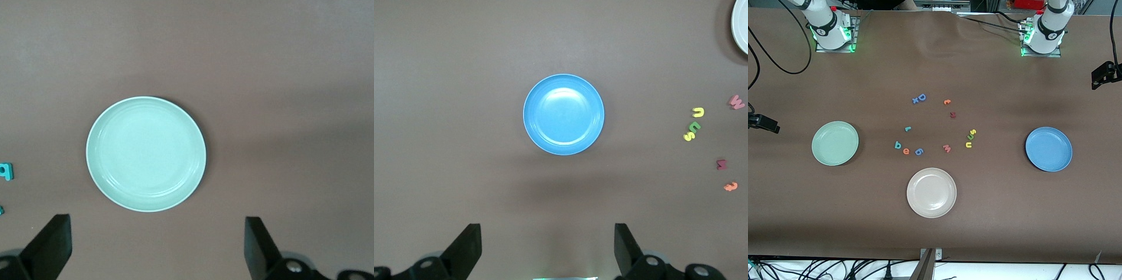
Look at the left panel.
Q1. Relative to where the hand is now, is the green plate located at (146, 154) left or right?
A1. left

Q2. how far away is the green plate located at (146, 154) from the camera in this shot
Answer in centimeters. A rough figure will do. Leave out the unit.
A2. 51

